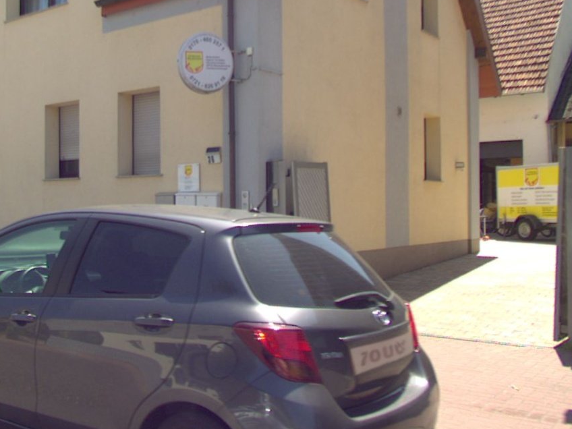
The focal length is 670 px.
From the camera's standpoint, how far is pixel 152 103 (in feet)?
34.7

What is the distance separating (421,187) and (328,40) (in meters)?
4.30

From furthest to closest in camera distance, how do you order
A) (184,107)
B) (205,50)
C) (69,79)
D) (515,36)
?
1. (515,36)
2. (69,79)
3. (184,107)
4. (205,50)

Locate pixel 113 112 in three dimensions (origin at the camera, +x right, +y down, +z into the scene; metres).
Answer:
(-2.75, -1.60, 10.48)

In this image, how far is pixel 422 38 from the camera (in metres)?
14.1

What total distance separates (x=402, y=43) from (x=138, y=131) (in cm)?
549

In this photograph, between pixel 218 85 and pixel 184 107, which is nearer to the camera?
pixel 218 85

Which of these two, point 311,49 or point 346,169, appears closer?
point 311,49

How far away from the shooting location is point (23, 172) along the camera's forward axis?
1169cm

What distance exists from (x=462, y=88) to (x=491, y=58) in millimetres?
1217

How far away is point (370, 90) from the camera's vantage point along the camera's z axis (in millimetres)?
12037

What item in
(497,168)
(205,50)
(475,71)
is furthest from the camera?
(497,168)

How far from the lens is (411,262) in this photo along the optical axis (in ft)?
9.73

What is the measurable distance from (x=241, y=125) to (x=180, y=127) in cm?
111

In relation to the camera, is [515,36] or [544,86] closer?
[544,86]

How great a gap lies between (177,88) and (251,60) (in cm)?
136

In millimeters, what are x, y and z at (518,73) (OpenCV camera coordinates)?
(7229, -4387, 23230)

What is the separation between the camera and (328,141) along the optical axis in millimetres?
10769

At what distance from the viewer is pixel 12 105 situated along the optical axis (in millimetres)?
11821

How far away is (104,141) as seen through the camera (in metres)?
10.6

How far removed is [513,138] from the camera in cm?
2367

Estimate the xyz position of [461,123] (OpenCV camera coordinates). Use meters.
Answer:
(3.82, -2.00, 16.04)

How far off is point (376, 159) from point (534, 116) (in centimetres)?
1293
